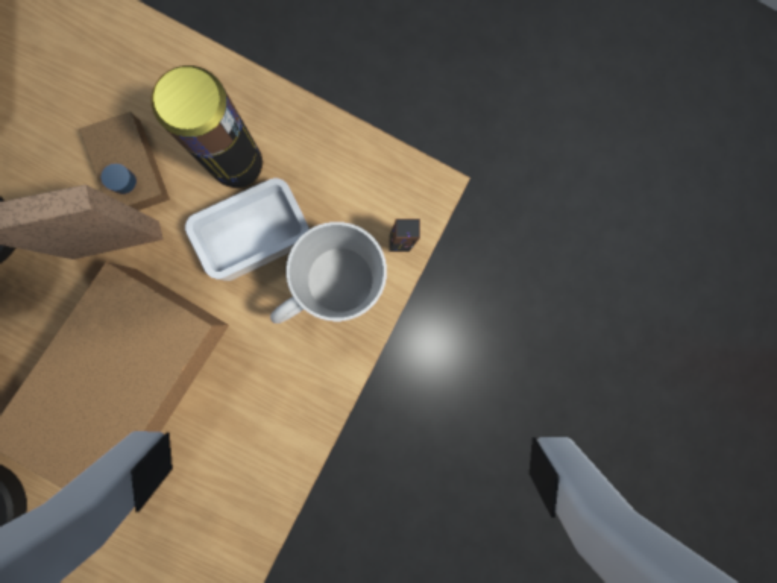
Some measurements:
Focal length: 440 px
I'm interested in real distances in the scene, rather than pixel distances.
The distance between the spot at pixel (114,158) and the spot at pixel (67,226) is 111 mm.
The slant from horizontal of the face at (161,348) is 0°.
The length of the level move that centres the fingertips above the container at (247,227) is 157 mm.
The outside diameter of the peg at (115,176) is 25 mm.
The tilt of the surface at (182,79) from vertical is 90°.
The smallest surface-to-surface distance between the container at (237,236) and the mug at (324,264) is 14 mm.
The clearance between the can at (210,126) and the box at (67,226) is 69 mm.
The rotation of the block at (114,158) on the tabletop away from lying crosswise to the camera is 69°.
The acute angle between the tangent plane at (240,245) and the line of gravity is 90°.
